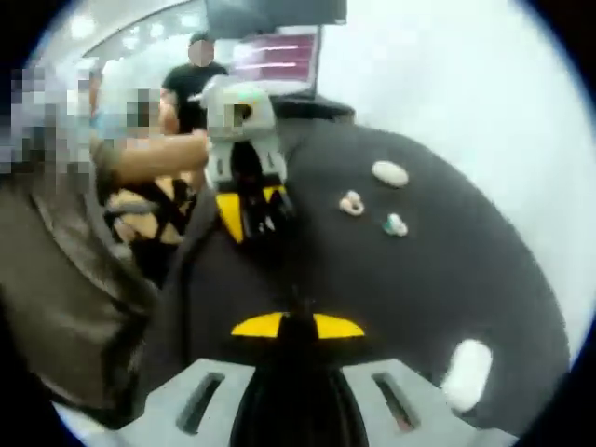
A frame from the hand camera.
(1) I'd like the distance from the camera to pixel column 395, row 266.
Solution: 17.0cm
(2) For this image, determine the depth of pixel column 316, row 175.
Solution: 29.3cm
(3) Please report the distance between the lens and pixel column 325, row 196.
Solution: 24.9cm
